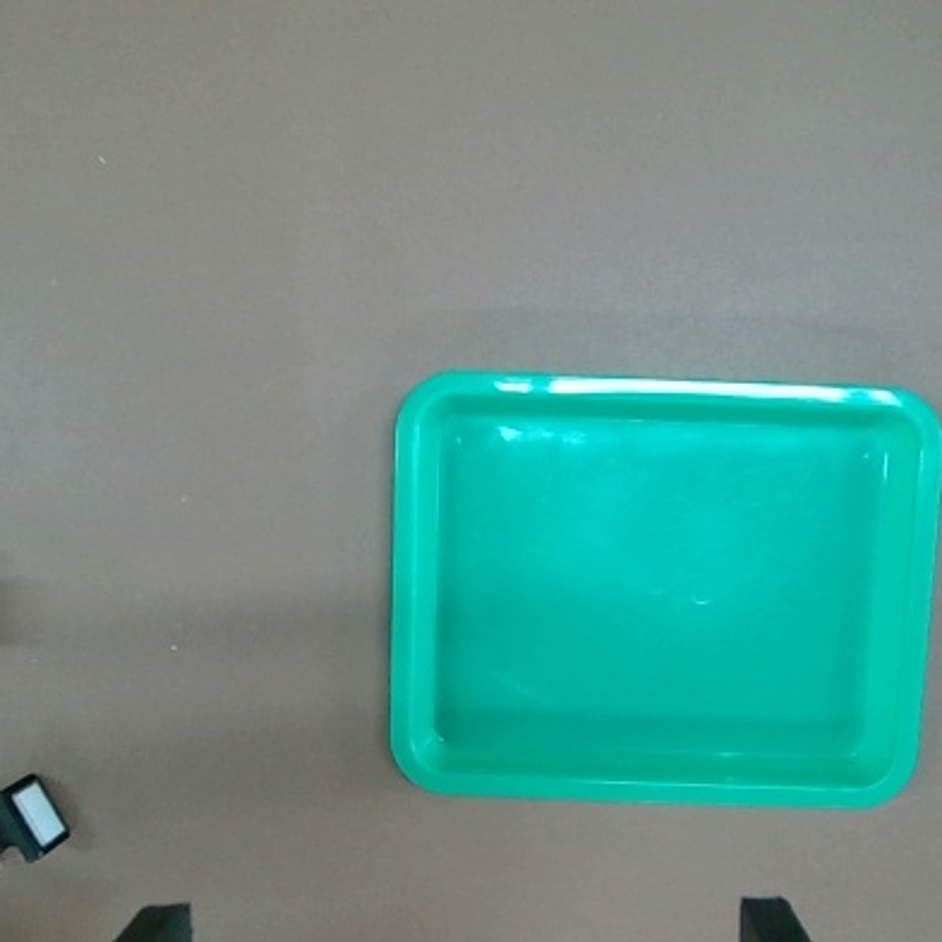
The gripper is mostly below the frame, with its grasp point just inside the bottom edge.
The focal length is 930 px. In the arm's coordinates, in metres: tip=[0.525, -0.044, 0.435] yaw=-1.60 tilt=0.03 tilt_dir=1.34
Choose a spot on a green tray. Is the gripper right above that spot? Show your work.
Green tray: pixel (662, 581)
Spot straight below the gripper: (526, 597)
Offset right in the image ≈ 0.087 m
Offset up in the image ≈ 0.010 m
Image right, in the arm's axes = (cos(yaw), sin(yaw)) = (cos(-1.60), sin(-1.60)) = (-0.029, -1.000)
Image up, in the arm's axes = (-sin(yaw), cos(yaw)) = (1.000, -0.029)
Move = offset right × image right + offset up × image up = 0.087 × (-0.029, -1.000) + 0.010 × (1.000, -0.029) = (0.007, -0.087) m
Target = tip + move = (0.525, -0.044) + (0.007, -0.087) = (0.532, -0.131) m
Length of the move = √(0.007² + (-0.087)²) = 0.087 m
Lined up (within 0.02 m)? 0.087 ≥ 0.02, so no
